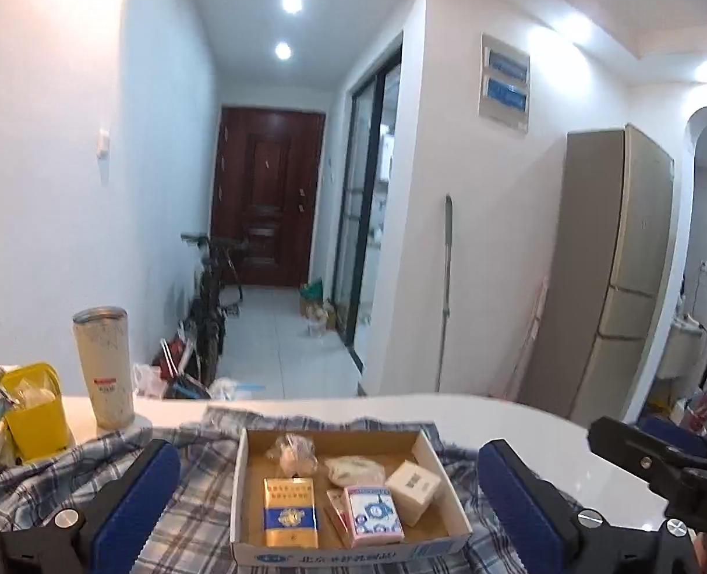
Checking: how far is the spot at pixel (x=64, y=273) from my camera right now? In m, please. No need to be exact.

0.8

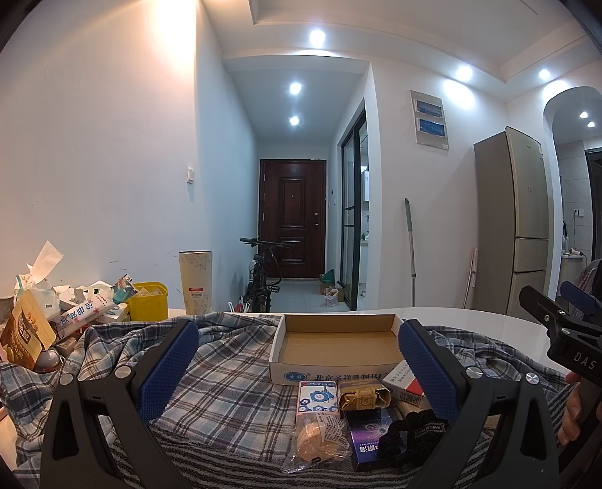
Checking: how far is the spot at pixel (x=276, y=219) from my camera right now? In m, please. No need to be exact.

4.3

